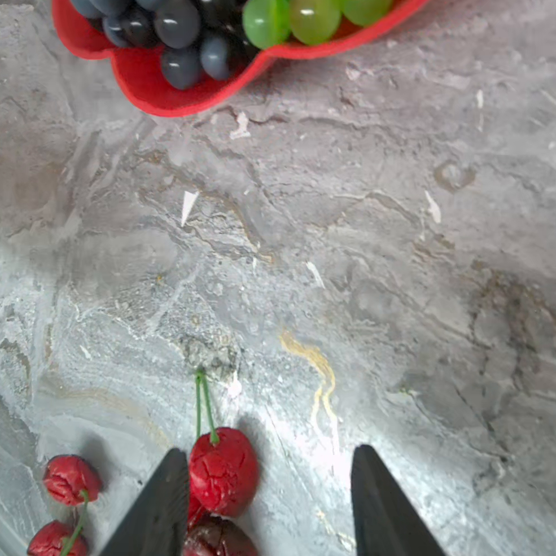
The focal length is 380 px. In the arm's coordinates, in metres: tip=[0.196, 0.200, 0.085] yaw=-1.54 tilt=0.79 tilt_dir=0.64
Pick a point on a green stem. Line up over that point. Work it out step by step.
Green stem: pixel (67, 546)
Going straight down, the gripper lands at: (349, 406)
Offset right in the image ≈ -0.150 m
Offset up in the image ≈ -0.078 m
Image right, in the arm's axes = (cos(yaw), sin(yaw)) = (cos(-1.54), sin(-1.54)) = (0.031, -1.000)
Image up, in the arm's axes = (-sin(yaw), cos(yaw)) = (1.000, 0.031)
Move = offset right * image right + offset up * image up = -0.150 * (0.031, -1.000) + (-0.078) * (1.000, 0.031) = (-0.083, 0.148) m
Target = tip + move = (0.196, 0.200) + (-0.083, 0.148) = (0.113, 0.348) m
Length of the move = sqrt((-0.083)^2 + 0.148^2) = 0.170 m
Lined up before the move (within 0.02 m)? 0.170 >= 0.02, so no
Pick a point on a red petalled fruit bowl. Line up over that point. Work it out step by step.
Red petalled fruit bowl: pixel (135, 64)
Going straight down, the gripper lands at: (349, 406)
Offset right in the image ≈ -0.082 m
Offset up in the image ≈ 0.144 m
Image right, in the arm's axes = (cos(yaw), sin(yaw)) = (cos(-1.54), sin(-1.54)) = (0.031, -1.000)
Image up, in the arm's axes = (-sin(yaw), cos(yaw)) = (1.000, 0.031)
Move = offset right * image right + offset up * image up = -0.082 * (0.031, -1.000) + 0.144 * (1.000, 0.031) = (0.141, 0.086) m
Target = tip + move = (0.196, 0.200) + (0.141, 0.086) = (0.337, 0.286) m
Length of the move = sqrt(0.141^2 + 0.086^2) = 0.165 m
Lined up before the move (within 0.02 m)? 0.165 >= 0.02, so no
